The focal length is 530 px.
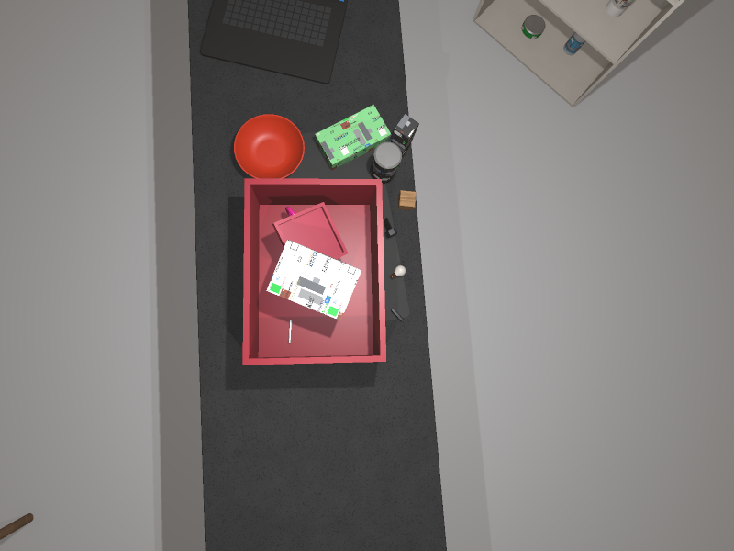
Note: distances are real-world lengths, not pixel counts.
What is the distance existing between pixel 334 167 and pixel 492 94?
1022 millimetres

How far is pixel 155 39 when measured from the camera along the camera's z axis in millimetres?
1992

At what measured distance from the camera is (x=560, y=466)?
189.8 cm

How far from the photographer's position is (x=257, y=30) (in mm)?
1375

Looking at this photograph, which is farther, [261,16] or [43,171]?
[43,171]

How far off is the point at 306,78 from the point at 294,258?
519mm

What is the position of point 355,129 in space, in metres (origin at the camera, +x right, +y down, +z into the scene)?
(-0.029, -0.365, 1.329)

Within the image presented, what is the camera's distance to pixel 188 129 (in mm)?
1955

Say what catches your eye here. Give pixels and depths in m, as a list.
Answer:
- bowl (269,147): 1.345 m
- tray (312,231): 1.223 m
- can (385,162): 1.241 m
- box (352,137): 1.326 m

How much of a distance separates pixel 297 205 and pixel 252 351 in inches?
15.16

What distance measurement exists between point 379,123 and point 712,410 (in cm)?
165.2

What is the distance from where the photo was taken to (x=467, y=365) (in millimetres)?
1920

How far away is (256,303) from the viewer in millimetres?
1244

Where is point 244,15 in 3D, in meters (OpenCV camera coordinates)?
(-0.317, -0.673, 1.379)

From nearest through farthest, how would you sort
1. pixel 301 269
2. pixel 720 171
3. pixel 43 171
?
pixel 301 269
pixel 43 171
pixel 720 171

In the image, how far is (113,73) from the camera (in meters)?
1.961

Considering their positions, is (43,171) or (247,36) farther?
(43,171)

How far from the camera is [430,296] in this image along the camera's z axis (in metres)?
1.944
